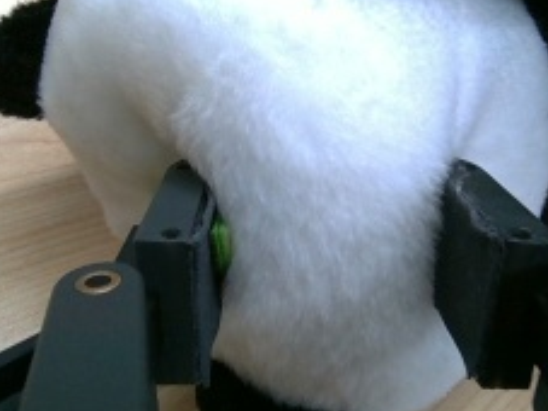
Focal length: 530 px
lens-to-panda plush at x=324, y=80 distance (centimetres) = 8.3
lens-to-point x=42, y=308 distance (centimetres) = 14.7
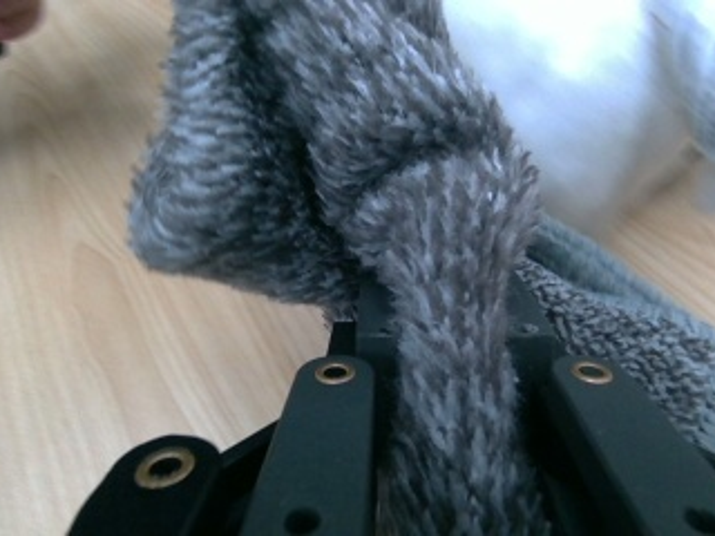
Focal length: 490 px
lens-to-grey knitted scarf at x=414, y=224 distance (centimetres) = 7.9
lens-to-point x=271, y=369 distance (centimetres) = 19.7
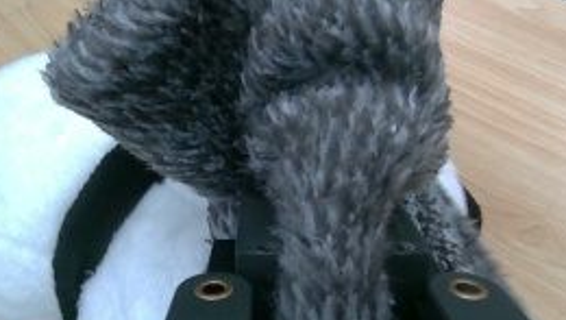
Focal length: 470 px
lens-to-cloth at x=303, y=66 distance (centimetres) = 8.0
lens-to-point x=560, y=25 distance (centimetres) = 33.0
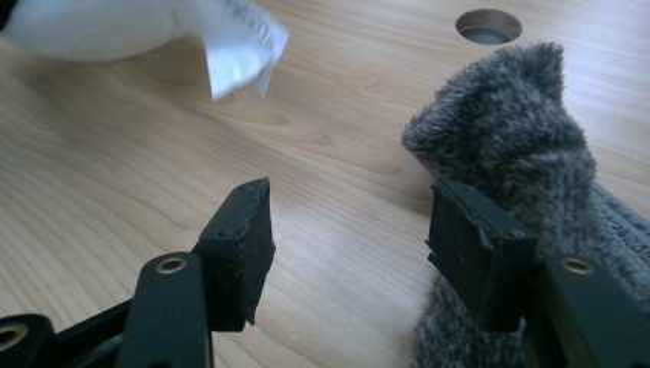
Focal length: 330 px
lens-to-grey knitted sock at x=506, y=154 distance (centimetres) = 13.5
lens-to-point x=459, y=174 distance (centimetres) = 15.4
